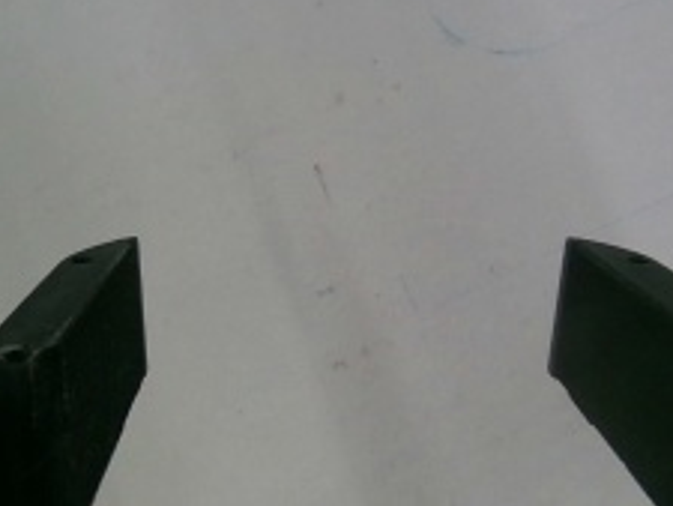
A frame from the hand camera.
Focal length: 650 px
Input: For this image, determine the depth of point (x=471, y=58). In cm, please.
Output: Roughly 24.5 cm
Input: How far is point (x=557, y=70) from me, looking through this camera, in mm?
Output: Roughly 248 mm
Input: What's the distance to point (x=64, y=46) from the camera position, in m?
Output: Roughly 0.227 m
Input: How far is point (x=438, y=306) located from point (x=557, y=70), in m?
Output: Roughly 0.099 m
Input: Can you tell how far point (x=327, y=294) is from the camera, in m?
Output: Roughly 0.237 m
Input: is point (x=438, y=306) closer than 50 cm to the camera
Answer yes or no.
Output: Yes
